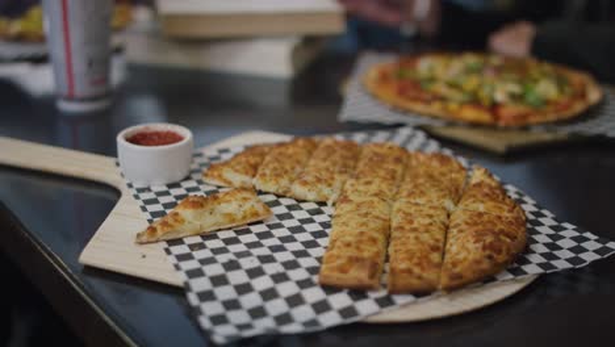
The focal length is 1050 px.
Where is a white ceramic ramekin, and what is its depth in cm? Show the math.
Pixel: (155, 155)
Endpoints: (118, 157), (191, 154)
Size in pixels = √((191 − 118)² + (157 − 154)²) = 73 px
Real size ≈ 6.9 cm
Distance = focal length × real size / size in pixels = 1050 × 6.9 / 73 = 99.2 cm
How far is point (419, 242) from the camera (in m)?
0.874
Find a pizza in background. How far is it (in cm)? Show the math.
Pixel: (484, 87)
Endpoints: (365, 82), (599, 95)
Size in pixels = √((599 − 365)² + (95 − 82)²) = 234 px
Real size ≈ 29.1 cm
Distance = focal length × real size / size in pixels = 1050 × 29.1 / 234 = 130.6 cm
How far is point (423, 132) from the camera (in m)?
1.205
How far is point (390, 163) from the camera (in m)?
1.032
